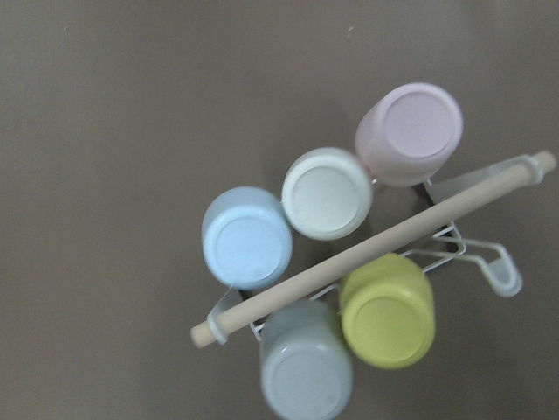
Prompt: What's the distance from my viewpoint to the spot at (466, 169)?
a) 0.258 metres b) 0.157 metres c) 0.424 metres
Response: c

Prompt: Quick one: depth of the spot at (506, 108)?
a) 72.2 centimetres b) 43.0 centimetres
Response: b

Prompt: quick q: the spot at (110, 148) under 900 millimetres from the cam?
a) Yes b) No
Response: a

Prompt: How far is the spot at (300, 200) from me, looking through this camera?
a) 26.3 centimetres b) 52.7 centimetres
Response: a

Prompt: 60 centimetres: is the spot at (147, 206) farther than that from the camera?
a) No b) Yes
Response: a

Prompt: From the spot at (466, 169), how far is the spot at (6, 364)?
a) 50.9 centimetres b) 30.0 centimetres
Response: a

